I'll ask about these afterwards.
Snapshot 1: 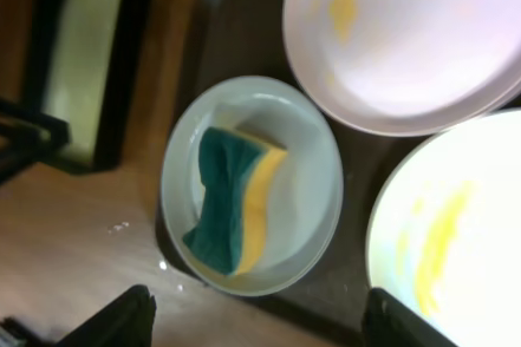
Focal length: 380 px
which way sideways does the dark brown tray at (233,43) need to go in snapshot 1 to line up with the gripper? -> right
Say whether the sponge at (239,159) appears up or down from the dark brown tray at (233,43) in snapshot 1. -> down
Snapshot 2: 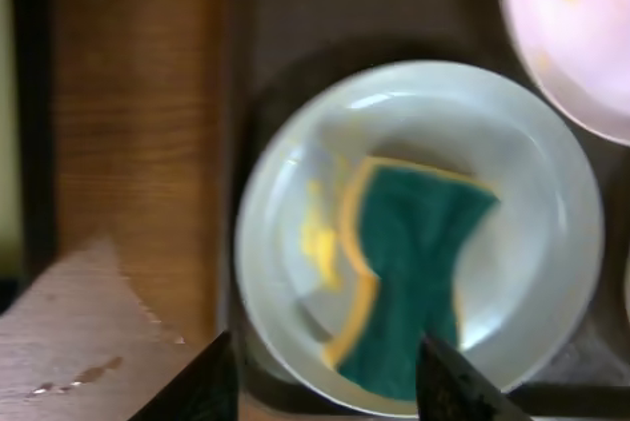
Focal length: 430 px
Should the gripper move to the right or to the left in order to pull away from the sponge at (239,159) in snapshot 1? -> right
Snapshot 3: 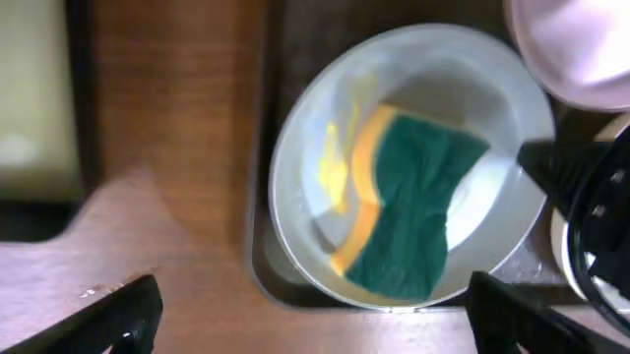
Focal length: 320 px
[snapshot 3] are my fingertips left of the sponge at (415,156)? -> yes
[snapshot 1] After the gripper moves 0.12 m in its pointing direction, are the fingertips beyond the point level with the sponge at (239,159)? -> no
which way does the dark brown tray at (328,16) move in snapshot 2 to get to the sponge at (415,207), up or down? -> down
